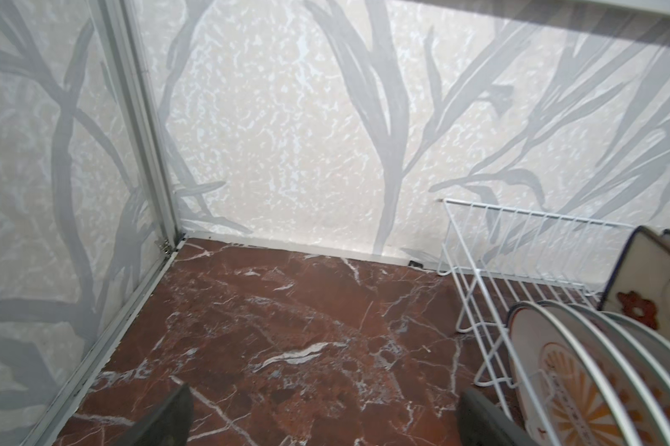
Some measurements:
[request] lateral offset of the plate seen at <590, 423> from the gripper fingers?
[reply] 21.2 cm right.
[request] distance from camera to the plate seen at <590, 423>?
[reply] Roughly 22.3 cm.
